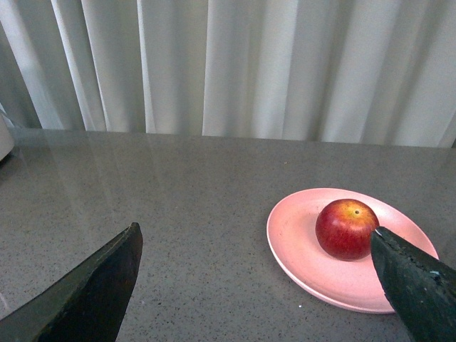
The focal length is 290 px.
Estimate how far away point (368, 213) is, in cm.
36.1
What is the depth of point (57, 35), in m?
0.66
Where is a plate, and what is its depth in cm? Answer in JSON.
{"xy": [347, 286], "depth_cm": 35.2}
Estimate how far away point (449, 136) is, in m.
0.68
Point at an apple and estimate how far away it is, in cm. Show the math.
Location: (345, 224)
Edge pixels: (336, 257), (355, 199)
Size in pixels = sqrt((355 - 336)^2 + (257 - 199)^2) = 61 px
True size: about 8.0 cm
Depth = focal length * true size / size in pixels = 290 * 8.0 / 61 = 38.0 cm
